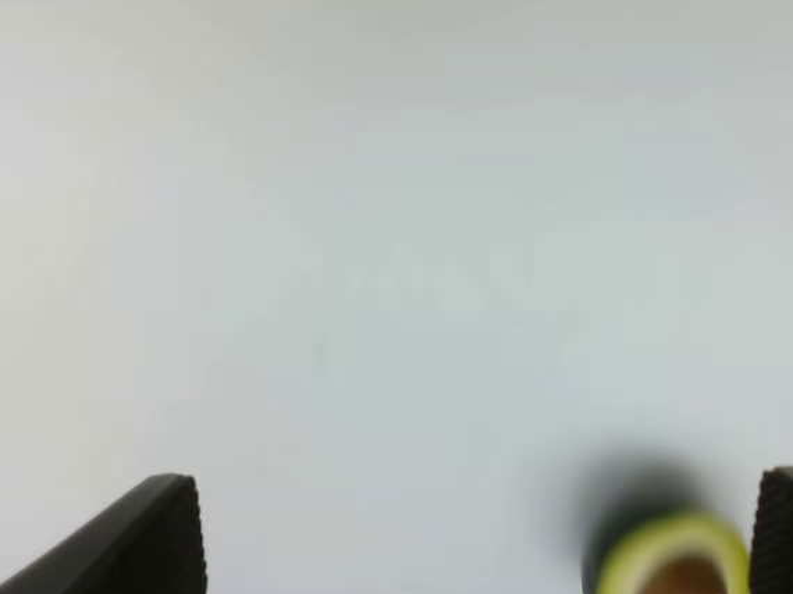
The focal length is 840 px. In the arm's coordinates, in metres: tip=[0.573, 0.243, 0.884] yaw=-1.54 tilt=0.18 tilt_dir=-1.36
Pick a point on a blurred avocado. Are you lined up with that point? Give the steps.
Blurred avocado: at (668, 580)
Where the gripper would land: (374, 211)
Offset right in the picture ≈ 0.095 m
Offset up in the picture ≈ -0.129 m
Picture right, in the arm's axes = (cos(yaw), sin(yaw)) = (cos(-1.54), sin(-1.54)) = (0.031, -1.000)
Picture up, in the arm's axes = (-sin(yaw), cos(yaw)) = (1.000, 0.031)
Move = offset right · picture right + offset up · picture up = 0.095 · (0.031, -1.000) + (-0.129) · (1.000, 0.031) = (-0.126, -0.099) m
New position = tip + move = (0.573, 0.243) + (-0.126, -0.099) = (0.447, 0.144) m
Distance to move = √((-0.126)² + (-0.099)²) = 0.160 m
Lined up (within 0.02 m)? 0.160 ≥ 0.02, so no
